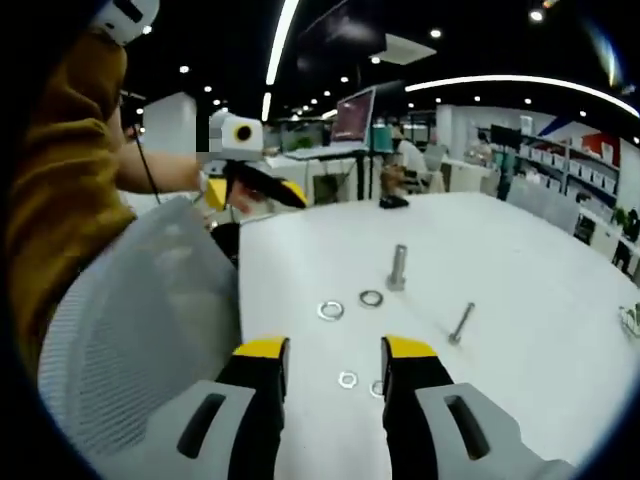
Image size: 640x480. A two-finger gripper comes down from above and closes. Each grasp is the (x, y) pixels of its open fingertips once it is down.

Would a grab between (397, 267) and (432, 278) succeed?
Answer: No

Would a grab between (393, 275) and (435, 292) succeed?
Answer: No

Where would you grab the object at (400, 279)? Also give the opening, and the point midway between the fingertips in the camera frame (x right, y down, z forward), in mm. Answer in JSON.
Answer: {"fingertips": [[380, 258], [418, 271]], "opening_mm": 62, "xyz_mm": [105, 29, 294]}

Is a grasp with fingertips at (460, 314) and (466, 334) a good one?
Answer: Yes

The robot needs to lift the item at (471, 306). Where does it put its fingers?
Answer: [[454, 316], [468, 333]]

